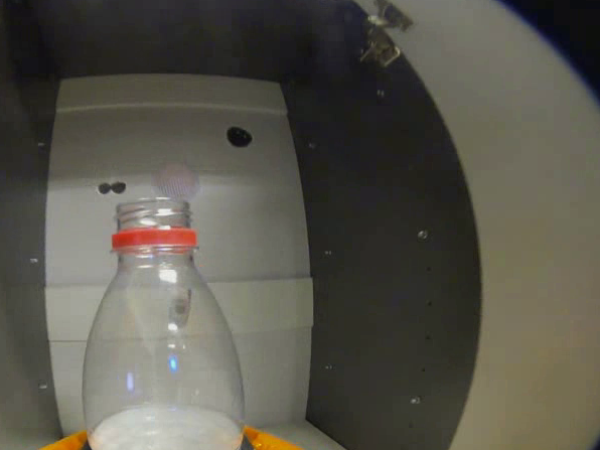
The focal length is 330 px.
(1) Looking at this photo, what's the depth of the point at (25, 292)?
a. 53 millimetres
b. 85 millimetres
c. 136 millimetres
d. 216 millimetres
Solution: d.
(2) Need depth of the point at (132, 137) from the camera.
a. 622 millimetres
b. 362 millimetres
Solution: b.
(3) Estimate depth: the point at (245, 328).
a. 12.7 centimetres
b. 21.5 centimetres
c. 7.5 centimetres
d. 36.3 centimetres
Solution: d.
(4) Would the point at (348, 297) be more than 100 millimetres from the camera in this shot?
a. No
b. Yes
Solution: b.
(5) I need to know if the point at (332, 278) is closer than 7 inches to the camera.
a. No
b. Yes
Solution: a.
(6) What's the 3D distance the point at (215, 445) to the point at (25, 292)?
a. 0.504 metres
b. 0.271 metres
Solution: b.
